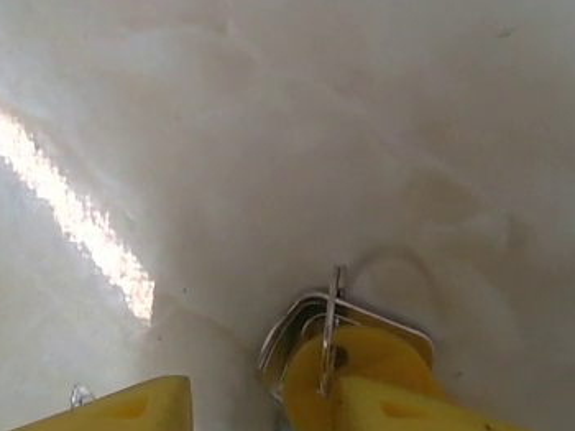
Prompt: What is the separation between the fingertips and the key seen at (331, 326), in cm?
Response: Looks like 1.5 centimetres.

